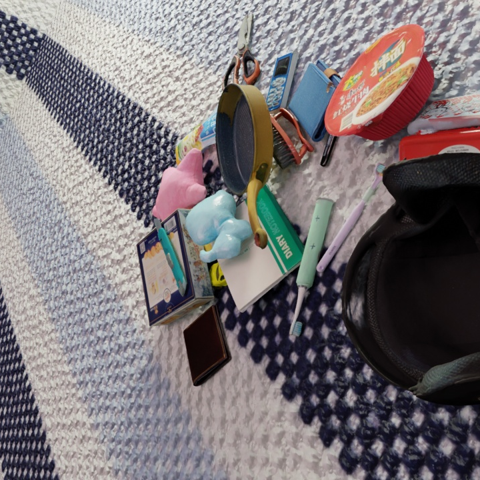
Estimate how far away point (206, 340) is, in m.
1.098
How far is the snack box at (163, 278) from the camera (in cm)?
119.1
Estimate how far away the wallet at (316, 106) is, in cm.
104.4
